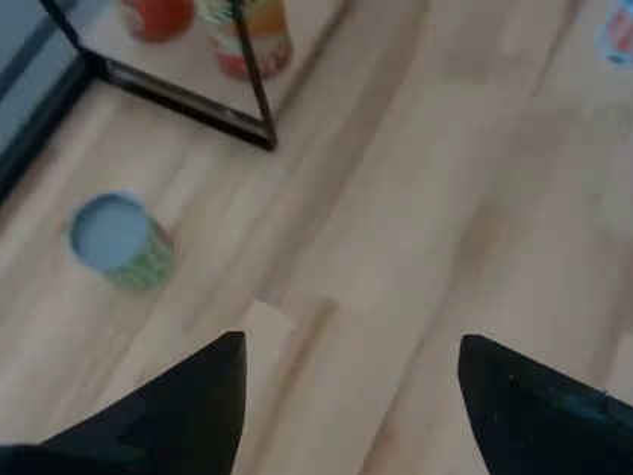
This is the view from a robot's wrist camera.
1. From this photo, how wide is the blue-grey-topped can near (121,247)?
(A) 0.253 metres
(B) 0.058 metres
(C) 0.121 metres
B
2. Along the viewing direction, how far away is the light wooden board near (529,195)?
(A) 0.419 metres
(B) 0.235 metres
A
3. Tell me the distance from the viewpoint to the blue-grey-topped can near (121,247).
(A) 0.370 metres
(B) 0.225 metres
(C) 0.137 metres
A
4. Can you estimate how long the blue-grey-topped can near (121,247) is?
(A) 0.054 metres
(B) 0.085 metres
B
